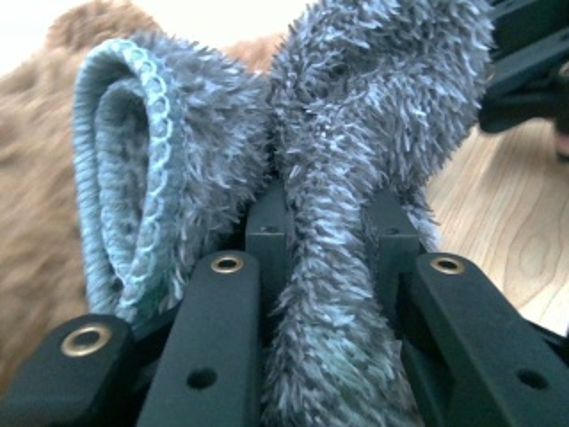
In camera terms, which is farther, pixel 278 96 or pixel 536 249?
pixel 536 249

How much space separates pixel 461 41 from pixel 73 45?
0.166 m

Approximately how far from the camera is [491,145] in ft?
0.716

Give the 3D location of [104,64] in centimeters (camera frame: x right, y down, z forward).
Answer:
(-4.3, -3.6, 9.2)

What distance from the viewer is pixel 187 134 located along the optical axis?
0.266 feet

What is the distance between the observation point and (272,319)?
0.266 ft

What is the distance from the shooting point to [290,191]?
0.313 feet

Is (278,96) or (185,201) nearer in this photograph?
(185,201)

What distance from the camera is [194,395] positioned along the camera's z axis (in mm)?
49

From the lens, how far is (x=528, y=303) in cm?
17.4

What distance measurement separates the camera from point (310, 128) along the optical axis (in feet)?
0.319

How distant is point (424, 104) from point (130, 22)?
5.94 inches

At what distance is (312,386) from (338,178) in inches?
1.82

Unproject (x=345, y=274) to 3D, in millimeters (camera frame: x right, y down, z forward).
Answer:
(13, 13, 82)

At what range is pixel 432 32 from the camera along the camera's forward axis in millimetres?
93

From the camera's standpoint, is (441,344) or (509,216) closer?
(441,344)

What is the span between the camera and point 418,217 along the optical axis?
100mm

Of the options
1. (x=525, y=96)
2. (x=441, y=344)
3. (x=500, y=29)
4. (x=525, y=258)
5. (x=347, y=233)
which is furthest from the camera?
(x=525, y=258)

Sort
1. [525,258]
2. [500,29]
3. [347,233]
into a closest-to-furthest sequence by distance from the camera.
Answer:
[347,233]
[500,29]
[525,258]

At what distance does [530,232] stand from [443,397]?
162 mm

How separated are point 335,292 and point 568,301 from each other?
0.155m

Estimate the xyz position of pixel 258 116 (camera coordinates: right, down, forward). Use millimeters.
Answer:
(-6, -25, 98)
